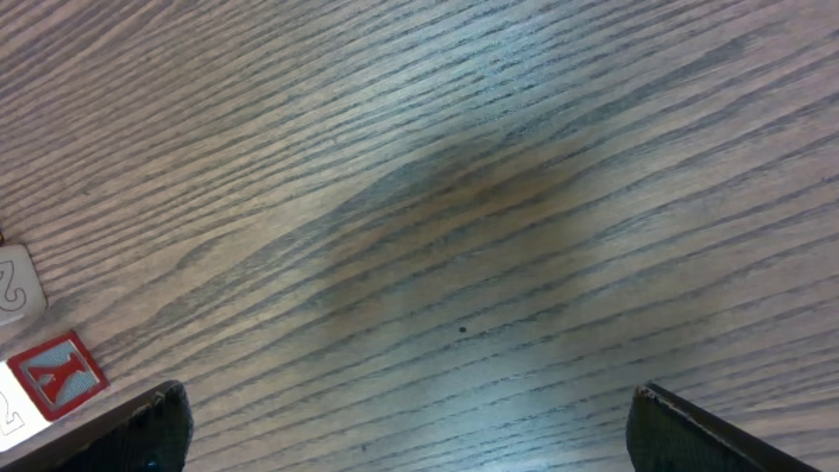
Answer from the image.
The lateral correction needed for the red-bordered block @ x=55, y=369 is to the left.
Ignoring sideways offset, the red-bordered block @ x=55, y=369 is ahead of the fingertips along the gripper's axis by 7.0 centimetres.
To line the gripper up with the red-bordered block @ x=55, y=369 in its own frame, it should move 14.2 centimetres left and 5.1 centimetres down.
